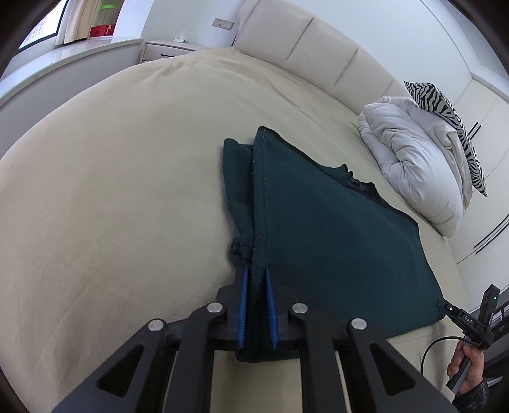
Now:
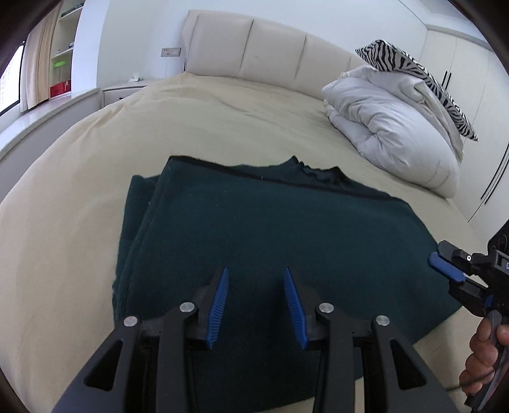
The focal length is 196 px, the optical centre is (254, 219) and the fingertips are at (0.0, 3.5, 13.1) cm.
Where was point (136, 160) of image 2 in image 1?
[220, 123]
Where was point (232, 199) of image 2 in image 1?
[314, 187]
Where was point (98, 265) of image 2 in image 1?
[204, 221]
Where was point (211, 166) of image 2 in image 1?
[293, 148]
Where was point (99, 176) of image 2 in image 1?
[182, 126]
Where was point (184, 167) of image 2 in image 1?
[275, 142]
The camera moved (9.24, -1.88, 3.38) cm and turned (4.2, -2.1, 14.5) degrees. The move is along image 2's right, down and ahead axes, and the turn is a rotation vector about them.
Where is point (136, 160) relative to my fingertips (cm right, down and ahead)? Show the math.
Match in image 1: (220, 123)
Lens distortion: too large to triangulate
Depth by eye ≈ 22.7 cm
Right of the camera ≈ -16.3 cm
Down from the camera ≈ -8.2 cm
From the fingertips = (right, down, depth) − fingertips = (-16.3, -8.2, 22.7) − (0.0, 3.5, 13.1) = (-16.3, -11.7, 9.6) cm
Between the fingers? no
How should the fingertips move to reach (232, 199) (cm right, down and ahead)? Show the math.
Match in image 1: (314, 187)
Lens distortion: small
Without the rotation = (314, 187) rotated by (-4.2, 2.1, -14.5) degrees = (313, 186)
Disparity in x = 313 − 232 = 81 px
Pixels from centre = 313 − 254 = 59 px
Depth = (focal length × move right − pixels from centre × move ahead) ÷ disparity = (196 × 9.24 − 59 × 3.38) ÷ 81 = (1811.04 − 199.42) ÷ 81 = 1611.62 ÷ 81 = 19.9 cm
Right of the camera = (x − centre x) × depth ÷ focal length = (232 − 254) × 19.9 ÷ 196 = -2.2 cm
Down from the camera = (y − centre y) × depth ÷ focal length = (199 − 219) × 19.9 ÷ 196 = -2.0 cm
From the fingertips = (right, down, depth) − fingertips = (-2.2, -2.0, 19.9) − (0.0, 3.5, 13.1) = (-2.2, -5.5, 6.8) cm
Between the fingers? no
